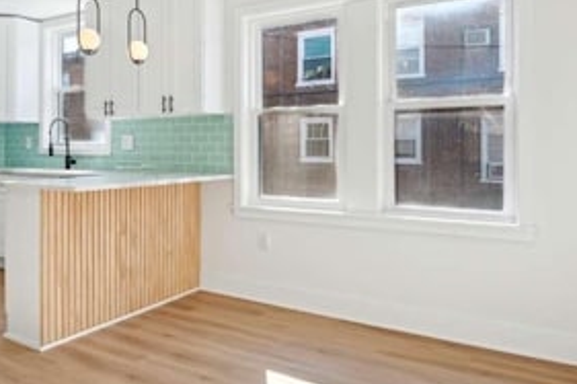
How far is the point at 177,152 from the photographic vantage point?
4.80 m

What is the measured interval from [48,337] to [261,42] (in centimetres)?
274

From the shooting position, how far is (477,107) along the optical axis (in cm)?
389

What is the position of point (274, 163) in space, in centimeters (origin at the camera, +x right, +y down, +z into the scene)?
(-15, -24, 458)

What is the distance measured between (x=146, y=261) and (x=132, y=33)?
1.88 meters

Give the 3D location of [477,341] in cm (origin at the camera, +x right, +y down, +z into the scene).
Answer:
(104, 86, 390)

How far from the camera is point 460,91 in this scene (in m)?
3.91

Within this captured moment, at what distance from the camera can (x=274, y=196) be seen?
15.1 feet

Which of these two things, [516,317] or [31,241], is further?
[516,317]

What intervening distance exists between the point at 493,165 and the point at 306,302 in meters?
1.54

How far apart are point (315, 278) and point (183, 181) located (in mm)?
1169

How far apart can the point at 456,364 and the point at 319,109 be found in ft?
6.00

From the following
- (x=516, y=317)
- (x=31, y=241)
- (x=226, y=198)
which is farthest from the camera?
(x=226, y=198)

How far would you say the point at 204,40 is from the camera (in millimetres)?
4261

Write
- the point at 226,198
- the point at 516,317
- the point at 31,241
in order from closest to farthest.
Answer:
the point at 31,241 < the point at 516,317 < the point at 226,198

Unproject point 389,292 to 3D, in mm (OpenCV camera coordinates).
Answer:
(597, 641, 4129)

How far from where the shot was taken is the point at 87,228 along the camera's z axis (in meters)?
3.45

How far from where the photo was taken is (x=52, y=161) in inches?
214

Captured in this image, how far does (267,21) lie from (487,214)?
80.5 inches

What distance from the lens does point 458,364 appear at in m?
3.58

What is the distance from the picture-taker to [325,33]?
430 cm

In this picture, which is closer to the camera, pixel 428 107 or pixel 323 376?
pixel 323 376
